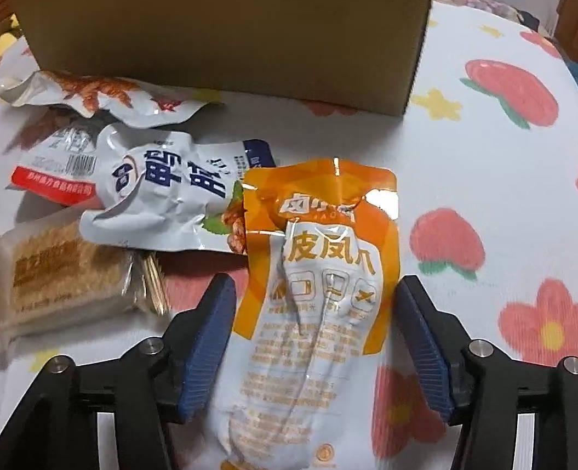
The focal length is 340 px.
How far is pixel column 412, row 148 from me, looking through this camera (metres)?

The depth is 0.161 metres.

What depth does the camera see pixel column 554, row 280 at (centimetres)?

The camera is 11.8 centimetres from pixel column 554, row 280.

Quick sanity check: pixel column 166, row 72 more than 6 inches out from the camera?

yes

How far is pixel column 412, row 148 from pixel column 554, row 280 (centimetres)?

Around 9.9 centimetres.

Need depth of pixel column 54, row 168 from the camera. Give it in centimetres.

I'd say 14.0 centimetres.

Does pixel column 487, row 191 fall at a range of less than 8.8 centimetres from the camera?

no

